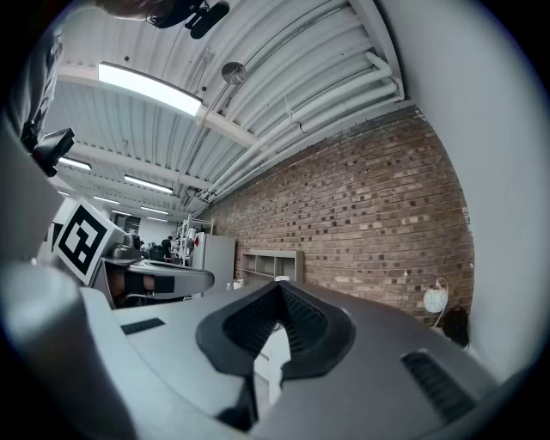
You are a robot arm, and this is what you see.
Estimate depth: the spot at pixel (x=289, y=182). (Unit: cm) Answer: 156.9 centimeters
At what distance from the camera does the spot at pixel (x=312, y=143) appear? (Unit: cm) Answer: 141.1 centimeters
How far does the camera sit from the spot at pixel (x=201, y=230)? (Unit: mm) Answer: 2507 millimeters
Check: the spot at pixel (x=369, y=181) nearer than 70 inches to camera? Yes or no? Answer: yes
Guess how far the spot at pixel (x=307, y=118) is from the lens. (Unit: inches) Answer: 44.6 inches
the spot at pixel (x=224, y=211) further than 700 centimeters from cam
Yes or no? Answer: no
